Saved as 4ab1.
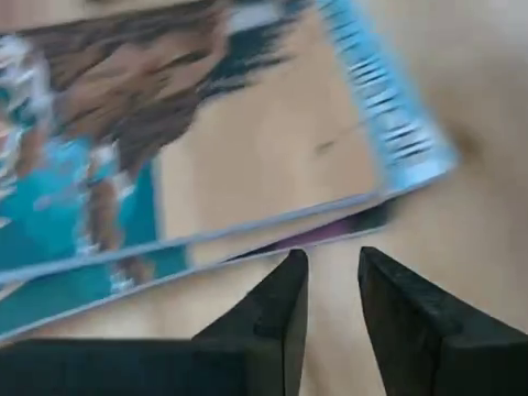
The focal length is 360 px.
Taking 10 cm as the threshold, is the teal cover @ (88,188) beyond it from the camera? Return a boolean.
true

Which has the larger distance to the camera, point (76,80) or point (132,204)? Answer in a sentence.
Point (76,80) is further away.

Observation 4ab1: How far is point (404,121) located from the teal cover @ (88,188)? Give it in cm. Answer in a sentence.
That's roughly 16.9 cm.

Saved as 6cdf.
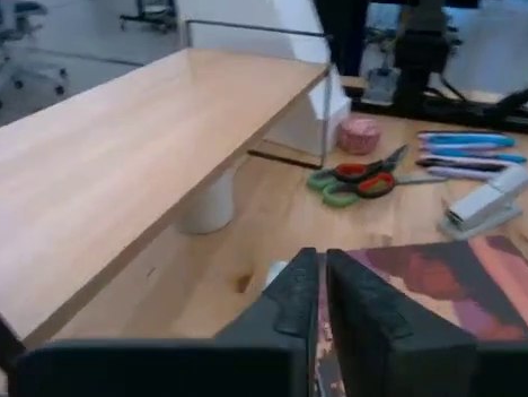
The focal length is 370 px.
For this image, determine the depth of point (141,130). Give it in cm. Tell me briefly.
About 32.2 cm from the camera.

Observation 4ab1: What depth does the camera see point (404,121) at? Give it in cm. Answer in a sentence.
That's 19.8 cm.

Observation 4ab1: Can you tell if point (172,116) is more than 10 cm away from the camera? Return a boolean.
true

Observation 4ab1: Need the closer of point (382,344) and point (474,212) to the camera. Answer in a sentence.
It looks like point (382,344) is nearer.

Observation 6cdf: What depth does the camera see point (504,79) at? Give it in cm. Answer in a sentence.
Point (504,79) sits about 271.6 cm away.

